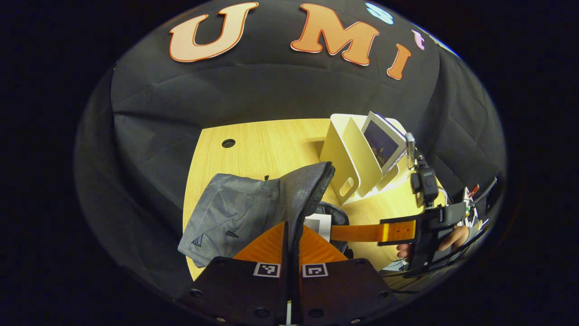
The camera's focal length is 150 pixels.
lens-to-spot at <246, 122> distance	625 mm
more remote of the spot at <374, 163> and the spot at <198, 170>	the spot at <198, 170>
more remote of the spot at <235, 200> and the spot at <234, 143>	the spot at <234, 143>
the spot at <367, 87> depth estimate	527 mm
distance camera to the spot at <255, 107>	562 mm
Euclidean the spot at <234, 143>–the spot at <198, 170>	192 mm
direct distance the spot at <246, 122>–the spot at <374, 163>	558 mm
